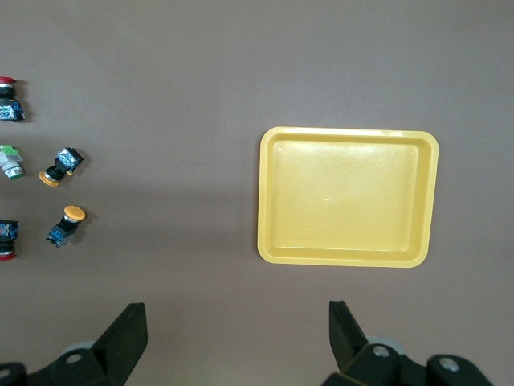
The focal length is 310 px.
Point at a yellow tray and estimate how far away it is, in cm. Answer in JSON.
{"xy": [345, 259], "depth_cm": 61.2}
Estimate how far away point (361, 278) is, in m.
0.641
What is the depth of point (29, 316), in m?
0.670
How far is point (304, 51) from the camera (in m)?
0.583
